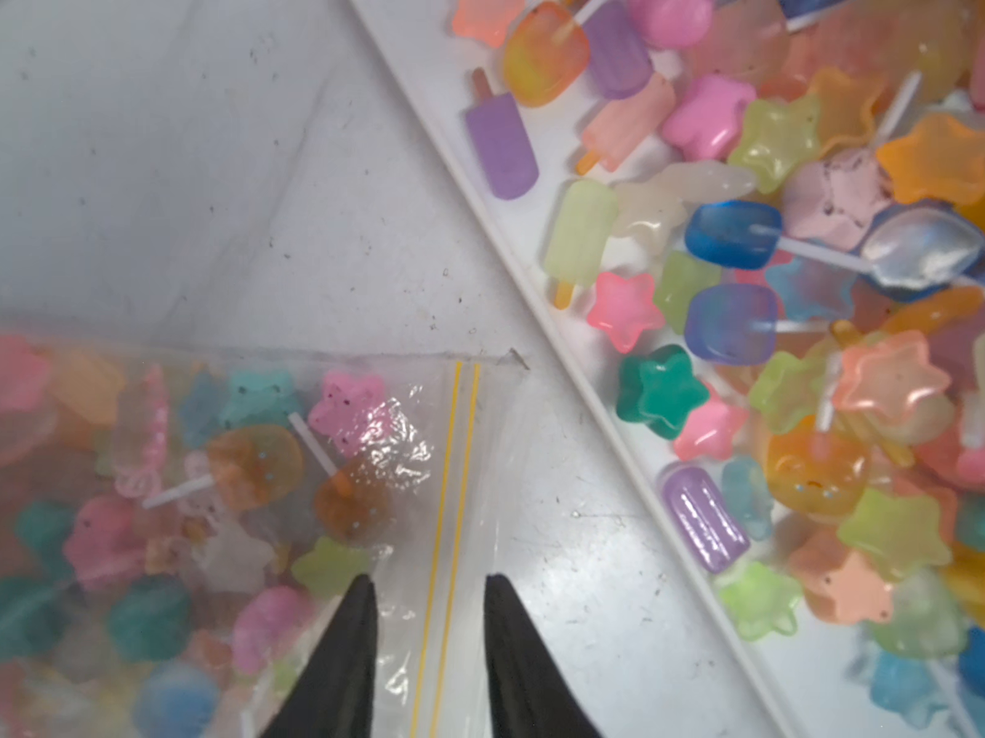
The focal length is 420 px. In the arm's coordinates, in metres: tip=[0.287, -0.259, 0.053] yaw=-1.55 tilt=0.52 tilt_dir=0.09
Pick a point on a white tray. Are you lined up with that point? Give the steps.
White tray: pixel (817, 703)
Spot straight below the gripper: (442, 545)
Offset right in the picture ≈ 0.110 m
Offset up in the picture ≈ -0.042 m
Picture right, in the arm's axes = (cos(yaw), sin(yaw)) = (cos(-1.55), sin(-1.55)) = (0.021, -1.000)
Picture up, in the arm's axes = (-sin(yaw), cos(yaw)) = (1.000, 0.021)
Move = offset right * picture right + offset up * picture up = 0.110 * (0.021, -1.000) + (-0.042) * (1.000, 0.021) = (-0.040, -0.111) m
Goal = tip + move = (0.287, -0.259) + (-0.040, -0.111) = (0.247, -0.370) m
Distance to move = sqrt((-0.040)^2 + (-0.111)^2) = 0.118 m
Lined up (within 0.02 m)? 0.118 >= 0.02, so no
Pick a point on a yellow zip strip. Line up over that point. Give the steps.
Yellow zip strip: pixel (460, 362)
Spot straight below the gripper: (442, 545)
Offset right in the picture ≈ 0.005 m
Offset up in the picture ≈ 0.053 m
Picture right, in the arm's axes = (cos(yaw), sin(yaw)) = (cos(-1.55), sin(-1.55)) = (0.021, -1.000)
Picture up, in the arm's axes = (-sin(yaw), cos(yaw)) = (1.000, 0.021)
Move = offset right * picture right + offset up * picture up = 0.005 * (0.021, -1.000) + 0.053 * (1.000, 0.021) = (0.053, -0.004) m
Goal = tip + move = (0.287, -0.259) + (0.053, -0.004) = (0.340, -0.263) m
Distance to move = sqrt(0.053^2 + (-0.004)^2) = 0.053 m
Lined up before moving (within 0.02 m)? 0.053 >= 0.02, so no
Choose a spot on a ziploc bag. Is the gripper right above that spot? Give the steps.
Ziploc bag: pixel (123, 516)
Spot straight below the gripper: (442, 545)
Offset right in the picture ≈ -0.088 m
Offset up in the picture ≈ 0.013 m
Picture right, in the arm's axes = (cos(yaw), sin(yaw)) = (cos(-1.55), sin(-1.55)) = (0.021, -1.000)
Picture up, in the arm's axes = (-sin(yaw), cos(yaw)) = (1.000, 0.021)
Move = offset right * picture right + offset up * picture up = -0.088 * (0.021, -1.000) + 0.013 * (1.000, 0.021) = (0.011, 0.088) m
Goal = tip + move = (0.287, -0.259) + (0.011, 0.088) = (0.298, -0.171) m
Distance to move = sqrt(0.011^2 + 0.088^2) = 0.089 m
Lined up (within 0.02 m)? 0.089 >= 0.02, so no
